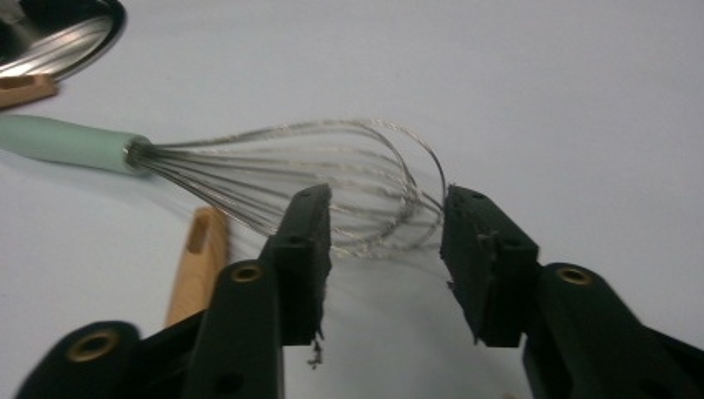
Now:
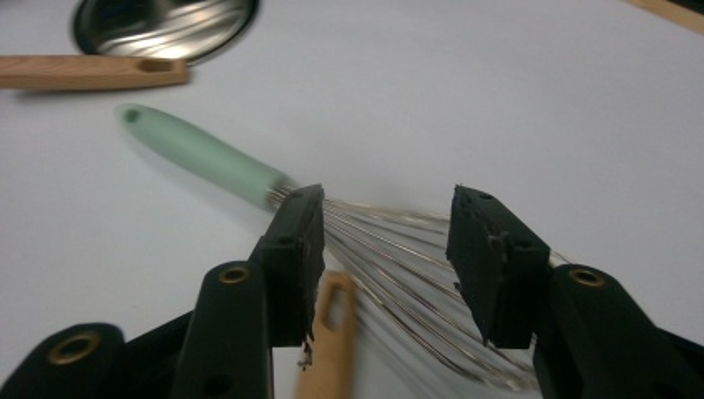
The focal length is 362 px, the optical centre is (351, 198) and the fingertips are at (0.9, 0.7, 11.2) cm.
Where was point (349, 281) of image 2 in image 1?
[218, 214]
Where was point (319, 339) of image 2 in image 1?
[185, 262]
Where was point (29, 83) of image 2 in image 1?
out of view
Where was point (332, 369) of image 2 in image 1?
[197, 283]
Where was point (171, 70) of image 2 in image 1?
[33, 84]
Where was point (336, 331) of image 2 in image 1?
[201, 253]
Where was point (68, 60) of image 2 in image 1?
out of view
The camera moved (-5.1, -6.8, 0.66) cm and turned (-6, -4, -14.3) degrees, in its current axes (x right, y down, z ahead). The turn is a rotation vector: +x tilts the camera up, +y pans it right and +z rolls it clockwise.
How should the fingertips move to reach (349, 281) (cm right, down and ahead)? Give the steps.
Same point in image 1: (218, 214)
Lens distortion: small
Corrected for the turn = (218, 214) rotated by (6, 4, 14.3) degrees = (250, 147)
Disparity in y = 147 − 281 = -134 px
Pixels from centre = 147 − 198 = -51 px
Depth = (focal length × move down − pixels from centre × move ahead) / disparity = (362 × (-6.8) − (-51) × 0.66) / (-134) = (-2461.6 − (-33.66)) / (-134) = -2427.94 / (-134) = 18.1 cm
Right of the camera = (x − centre x) × depth / focal length = (349 − 351) × 18.1 / 362 = -0.1 cm
Down from the camera = (y − centre y) × depth / focal length = (281 − 198) × 18.1 / 362 = 4.2 cm
Offset = (right, down, depth) − fingertips = (-0.1, 4.2, 18.1) − (0.9, 0.7, 11.2) = (-1.0, 3.5, 6.9) cm
Is that point where the fingertips would close? no
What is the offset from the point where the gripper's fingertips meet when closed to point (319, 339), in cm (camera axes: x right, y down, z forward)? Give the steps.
Same point in image 1: (185, 262)
Lens distortion: small
Corrected for the turn = (185, 262) rotated by (6, 4, 14.3) degrees = (210, 184)
Disparity in y = 184 − 339 = -155 px
Pixels from centre = 184 − 198 = -14 px
Depth = (focal length × move down − pixels from centre × move ahead) / disparity = (362 × (-6.8) − (-14) × 0.66) / (-155) = (-2461.6 − (-9.24)) / (-155) = -2452.36 / (-155) = 15.8 cm
Right of the camera = (x − centre x) × depth / focal length = (319 − 351) × 15.8 / 362 = -1.4 cm
Down from the camera = (y − centre y) × depth / focal length = (339 − 198) × 15.8 / 362 = 6.2 cm
Offset = (right, down, depth) − fingertips = (-1.4, 6.2, 15.8) − (0.9, 0.7, 11.2) = (-2.3, 5.5, 4.6) cm
Is that point where the fingertips would close? no
